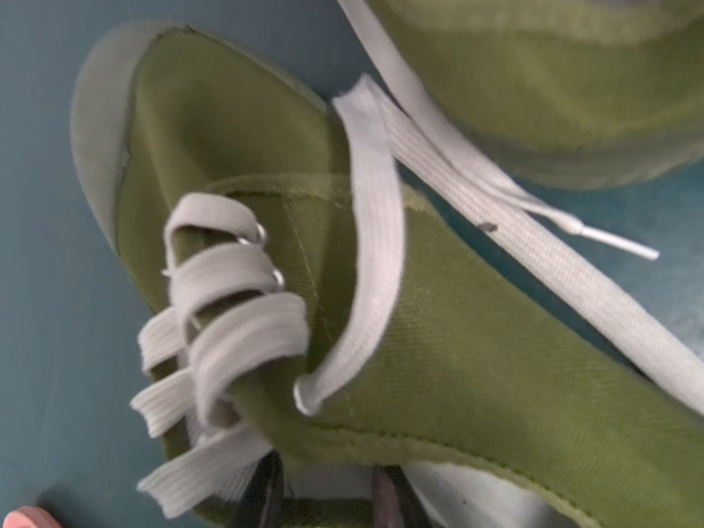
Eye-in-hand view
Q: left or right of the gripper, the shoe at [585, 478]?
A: Right
